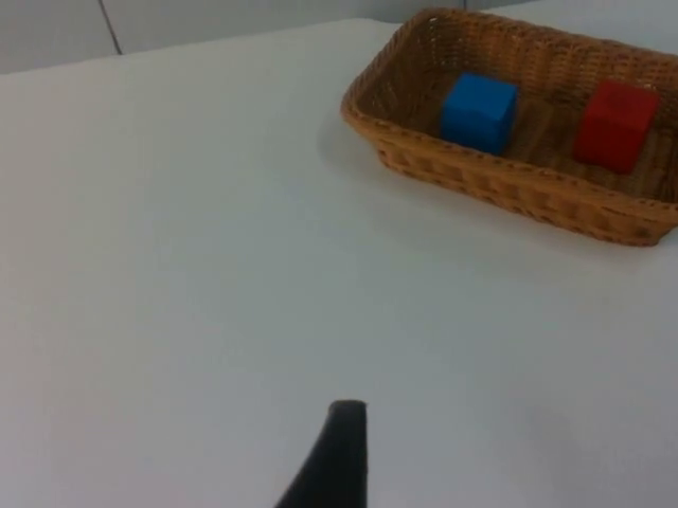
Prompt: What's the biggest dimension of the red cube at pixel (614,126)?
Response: 6.8 cm

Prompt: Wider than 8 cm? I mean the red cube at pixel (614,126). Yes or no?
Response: no

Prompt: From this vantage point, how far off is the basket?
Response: 51.2 cm

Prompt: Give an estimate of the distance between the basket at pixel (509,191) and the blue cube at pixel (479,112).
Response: 6.9 cm

